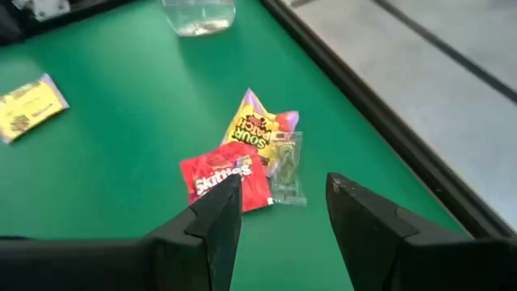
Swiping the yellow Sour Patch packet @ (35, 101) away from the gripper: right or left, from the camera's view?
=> left
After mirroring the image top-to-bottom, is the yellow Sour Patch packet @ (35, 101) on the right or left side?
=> left
